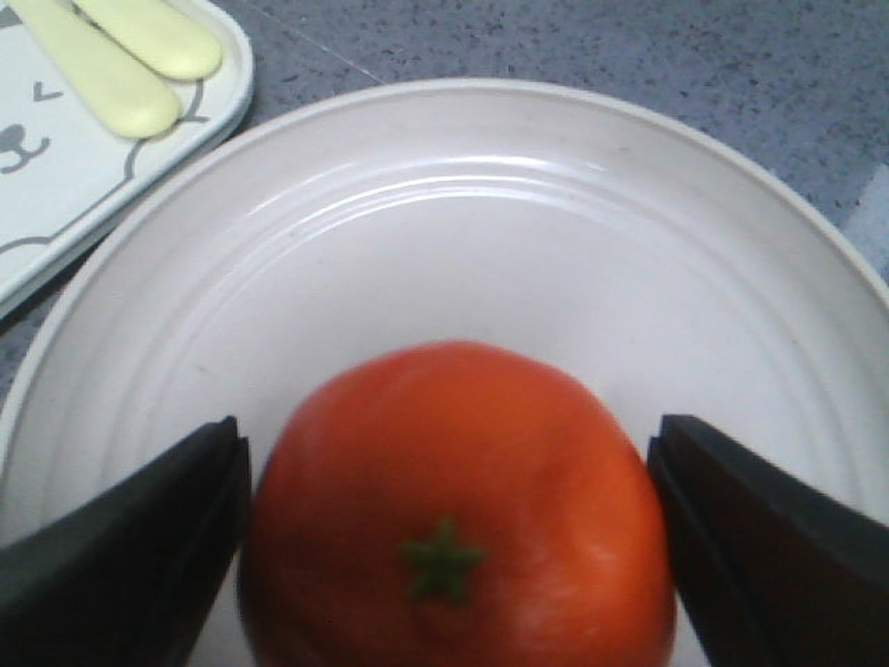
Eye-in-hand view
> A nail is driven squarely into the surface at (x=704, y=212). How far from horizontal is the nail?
Approx. 46°.
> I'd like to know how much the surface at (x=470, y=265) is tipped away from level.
Approx. 6°.
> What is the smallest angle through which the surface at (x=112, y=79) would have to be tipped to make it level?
Approx. 3°.
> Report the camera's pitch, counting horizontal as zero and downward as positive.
Approx. 65°.
